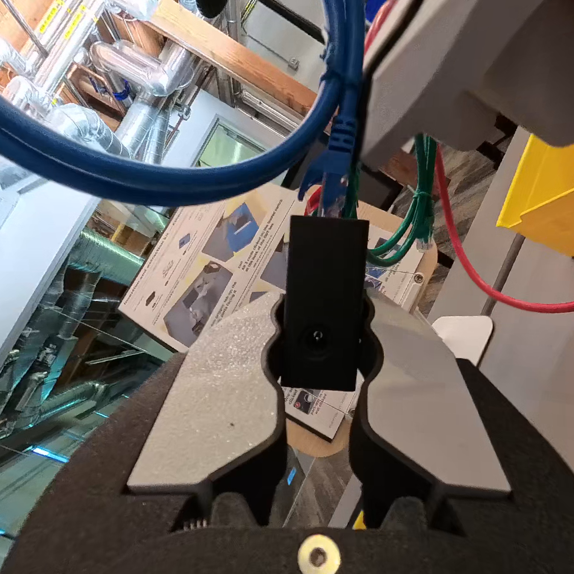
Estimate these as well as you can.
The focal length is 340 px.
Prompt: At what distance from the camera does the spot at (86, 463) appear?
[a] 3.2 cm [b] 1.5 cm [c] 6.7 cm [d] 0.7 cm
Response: [c]

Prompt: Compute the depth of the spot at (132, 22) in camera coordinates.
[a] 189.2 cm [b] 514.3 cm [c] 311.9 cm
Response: [c]

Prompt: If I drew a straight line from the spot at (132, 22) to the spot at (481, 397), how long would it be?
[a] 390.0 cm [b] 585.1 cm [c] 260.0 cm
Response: [a]

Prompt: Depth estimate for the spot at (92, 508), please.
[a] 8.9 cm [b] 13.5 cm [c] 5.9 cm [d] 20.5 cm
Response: [c]

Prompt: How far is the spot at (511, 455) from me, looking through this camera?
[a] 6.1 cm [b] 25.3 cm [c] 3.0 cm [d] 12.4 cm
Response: [a]

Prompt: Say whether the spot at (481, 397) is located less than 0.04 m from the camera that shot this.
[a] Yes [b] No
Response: [b]

